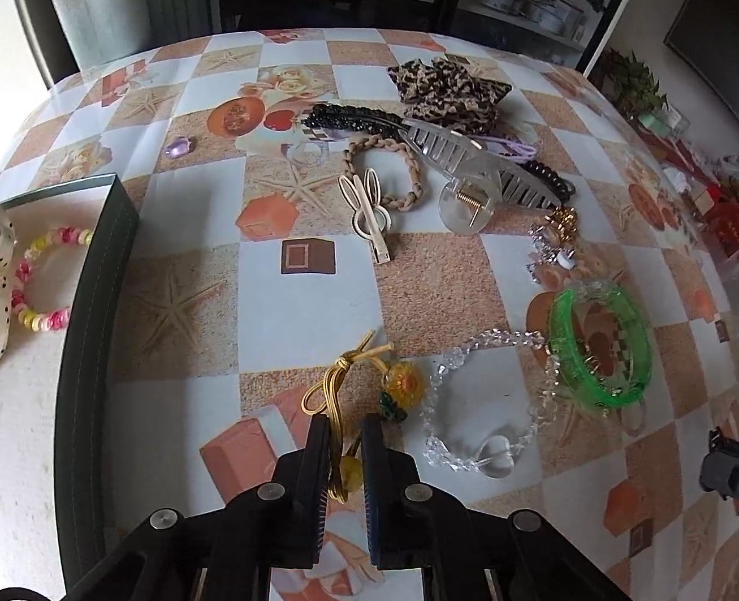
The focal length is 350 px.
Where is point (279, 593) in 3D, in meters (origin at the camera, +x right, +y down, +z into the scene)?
(-0.034, 0.113, 0.097)

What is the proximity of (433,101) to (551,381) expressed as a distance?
0.171m

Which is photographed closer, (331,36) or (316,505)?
(316,505)

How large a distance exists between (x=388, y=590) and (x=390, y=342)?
107mm

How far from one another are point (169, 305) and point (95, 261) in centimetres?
4.2

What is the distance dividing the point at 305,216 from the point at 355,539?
0.501 ft

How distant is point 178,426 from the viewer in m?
0.121

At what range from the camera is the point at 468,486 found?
12.7cm

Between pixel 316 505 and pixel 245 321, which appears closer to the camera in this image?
pixel 316 505

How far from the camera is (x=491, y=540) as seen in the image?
60 millimetres

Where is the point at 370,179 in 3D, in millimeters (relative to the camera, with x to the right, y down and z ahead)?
(1, -67, 184)

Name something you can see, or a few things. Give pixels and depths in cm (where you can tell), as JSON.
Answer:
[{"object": "tray", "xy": [78, 344], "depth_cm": 10.2}, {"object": "yellow cord hair tie", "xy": [343, 400]}]

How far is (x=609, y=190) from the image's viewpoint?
240 millimetres

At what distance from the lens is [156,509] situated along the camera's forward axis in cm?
10.3

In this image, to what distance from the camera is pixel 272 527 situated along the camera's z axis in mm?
65

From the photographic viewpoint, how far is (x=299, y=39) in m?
0.287

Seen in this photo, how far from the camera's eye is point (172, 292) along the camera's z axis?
14.6 centimetres

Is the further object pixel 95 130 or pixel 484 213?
pixel 95 130
